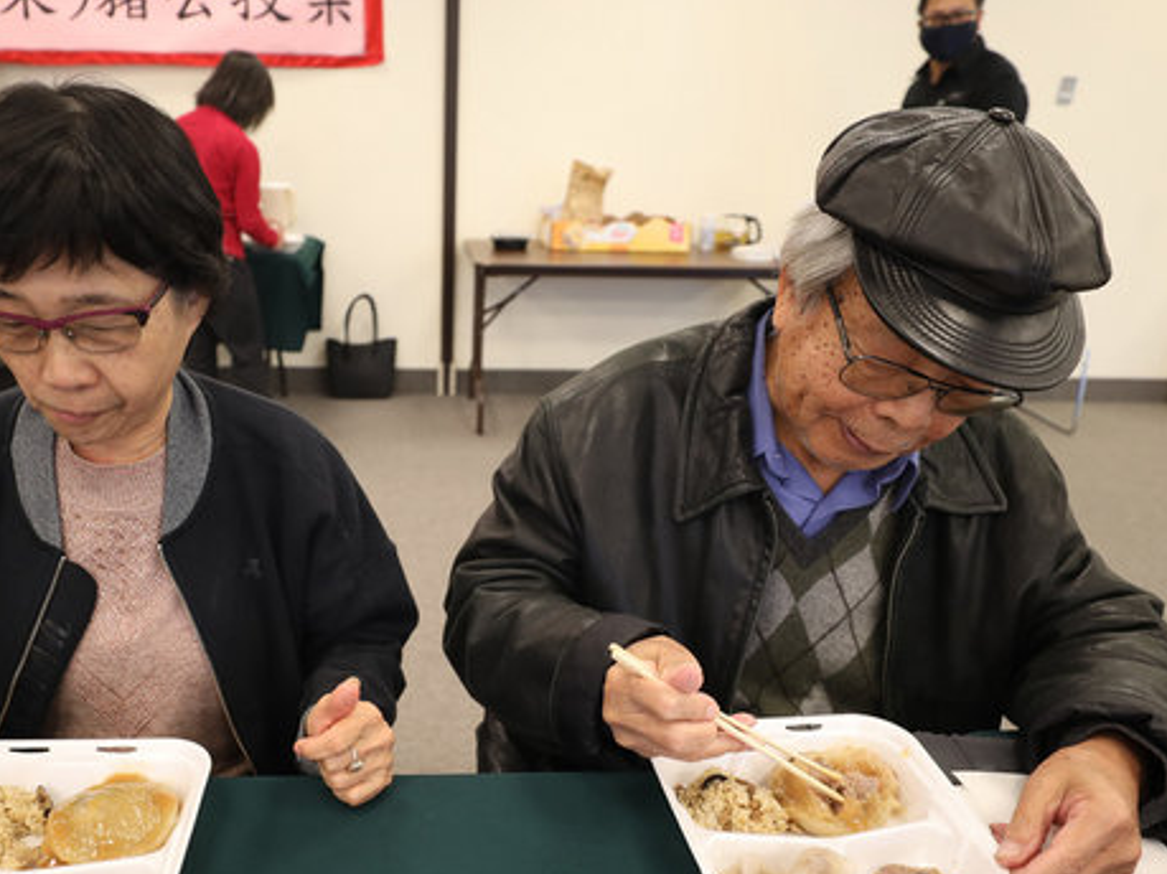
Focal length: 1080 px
The spot at (944, 672) — depth? Measure in centimetres. Tell me briefly.
Maybe 108.7 cm.
More than 170 cm between the camera and the spot at (980, 161)?
No.
How far are the white napkin at (1005, 801) and the black leather flat cap at (969, 240) from each other? Measure in centimetres. Tell me briefly.
They're about 43.6 cm apart.
The spot at (263, 450) or the black leather flat cap at (969, 240), farther from camera? Tell me briefly.
The farther one is the spot at (263, 450).
From this vantage point, how far off is the white napkin at (1005, 801)? Measure in centimetres. Tell me briefly.
86.3 cm.
Depth of the spot at (47, 346) from the viewer? Measure in centimetres. Tell me briefly.
Looks like 86.1 cm.
